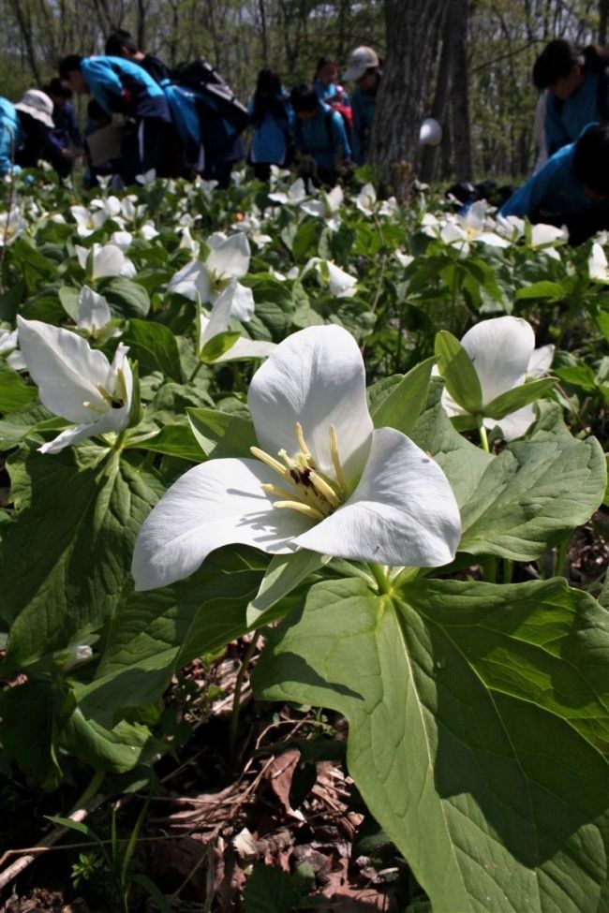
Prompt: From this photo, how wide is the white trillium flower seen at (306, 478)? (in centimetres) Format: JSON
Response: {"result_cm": 7.5}

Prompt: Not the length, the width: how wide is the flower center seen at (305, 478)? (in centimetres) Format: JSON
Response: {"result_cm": 2.9}

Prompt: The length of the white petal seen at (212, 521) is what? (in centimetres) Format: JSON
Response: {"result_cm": 4.2}

